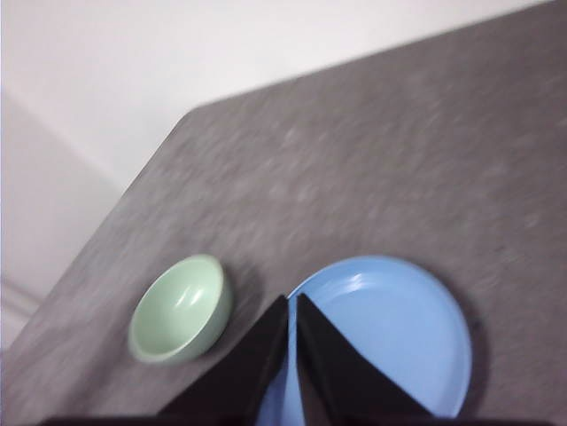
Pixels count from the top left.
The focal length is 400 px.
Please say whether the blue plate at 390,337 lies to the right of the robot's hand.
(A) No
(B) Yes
B
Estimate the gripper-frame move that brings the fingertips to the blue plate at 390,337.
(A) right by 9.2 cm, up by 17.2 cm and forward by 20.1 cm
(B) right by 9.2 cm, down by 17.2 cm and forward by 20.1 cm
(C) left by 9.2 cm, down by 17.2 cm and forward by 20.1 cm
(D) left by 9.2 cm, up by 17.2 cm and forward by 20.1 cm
B
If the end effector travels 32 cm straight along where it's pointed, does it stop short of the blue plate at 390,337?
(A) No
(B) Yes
A
